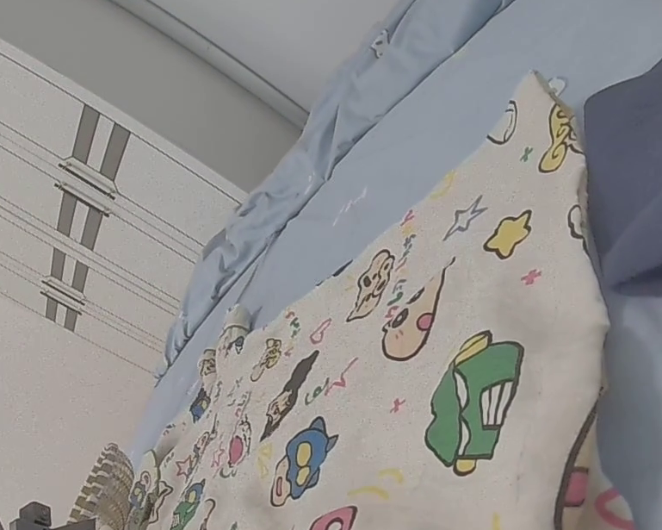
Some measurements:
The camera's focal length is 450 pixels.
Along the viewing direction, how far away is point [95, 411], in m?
2.46m
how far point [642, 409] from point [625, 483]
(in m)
0.02m
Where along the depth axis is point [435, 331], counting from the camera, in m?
0.18m
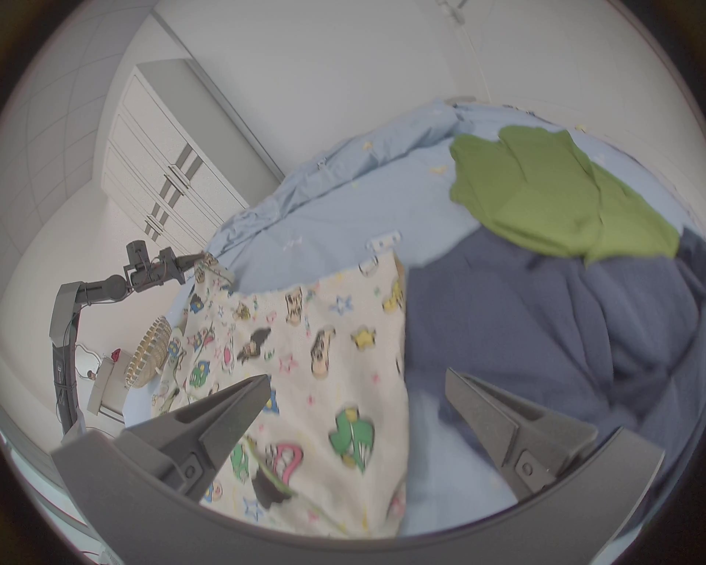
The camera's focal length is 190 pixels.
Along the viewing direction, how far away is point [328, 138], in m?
1.25m
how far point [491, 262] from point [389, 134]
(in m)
0.50m
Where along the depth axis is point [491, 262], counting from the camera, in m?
0.14m
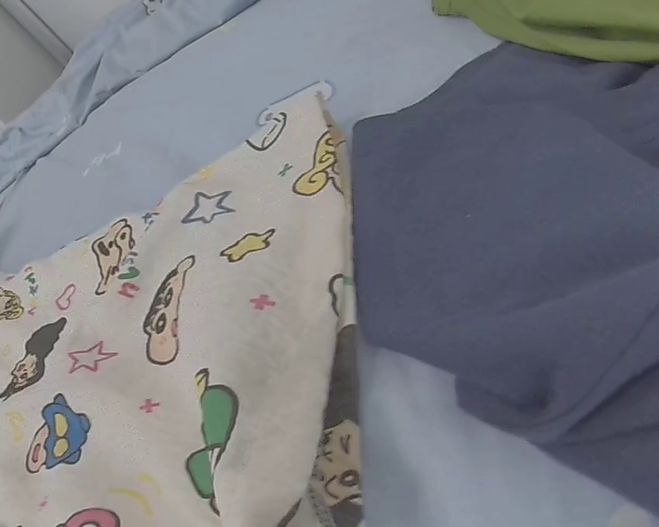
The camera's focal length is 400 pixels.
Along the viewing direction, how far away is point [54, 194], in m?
0.38m
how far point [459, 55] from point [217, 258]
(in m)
0.17m
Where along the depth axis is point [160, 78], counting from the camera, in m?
0.44m
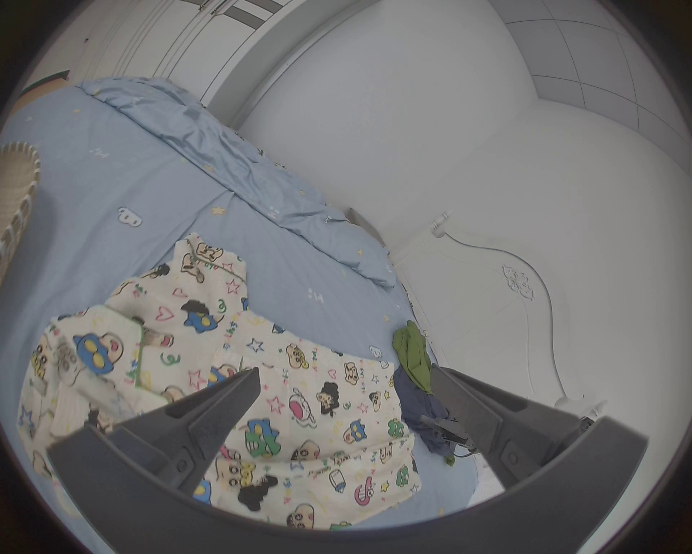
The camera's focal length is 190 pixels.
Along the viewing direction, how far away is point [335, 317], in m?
0.46m
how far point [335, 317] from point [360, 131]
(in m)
1.45m
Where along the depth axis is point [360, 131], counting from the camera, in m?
1.22m
